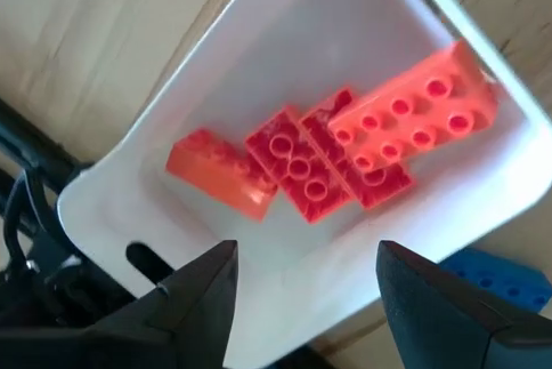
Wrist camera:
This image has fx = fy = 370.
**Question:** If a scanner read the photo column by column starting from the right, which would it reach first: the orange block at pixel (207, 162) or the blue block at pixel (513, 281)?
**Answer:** The blue block

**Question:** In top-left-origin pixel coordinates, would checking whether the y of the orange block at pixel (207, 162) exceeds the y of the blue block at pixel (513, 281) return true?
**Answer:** No

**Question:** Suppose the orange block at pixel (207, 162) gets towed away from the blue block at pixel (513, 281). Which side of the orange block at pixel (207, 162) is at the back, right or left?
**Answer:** Right

